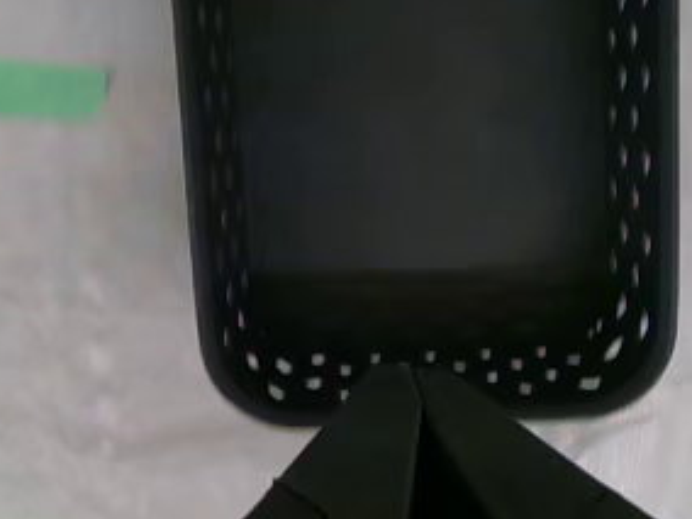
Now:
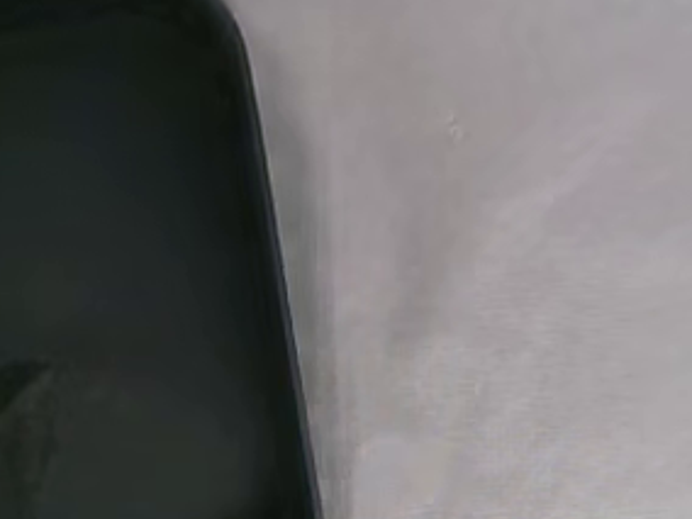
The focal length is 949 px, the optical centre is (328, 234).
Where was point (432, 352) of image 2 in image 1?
out of view
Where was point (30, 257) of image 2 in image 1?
[421, 2]
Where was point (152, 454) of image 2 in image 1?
[497, 187]
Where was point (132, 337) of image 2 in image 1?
[496, 82]
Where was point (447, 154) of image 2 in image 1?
out of view
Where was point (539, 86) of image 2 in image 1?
out of view
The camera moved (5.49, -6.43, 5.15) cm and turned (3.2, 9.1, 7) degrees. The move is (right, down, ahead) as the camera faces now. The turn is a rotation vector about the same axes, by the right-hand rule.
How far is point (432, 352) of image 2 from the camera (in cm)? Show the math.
In image 1: out of view, so can't triangulate
Estimated depth ≈ 27.8 cm
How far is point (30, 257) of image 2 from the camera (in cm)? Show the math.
In image 1: (421, 2)
Lens distortion: small
Corrected for the turn = (421, 2) rotated by (-3.2, -9.1, -7) degrees = (245, 57)
Parallax in x = 245 - 30 = 215 px
Pixels from centre = 245 - 328 = -83 px
Depth = (focal length · move right - pixels from centre · move ahead) / parallax = (949 · 5.49 - (-83) · 5.15) / 215 = (5210.01 - (-427.45)) / 215 = 5637.46 / 215 = 26.2 cm
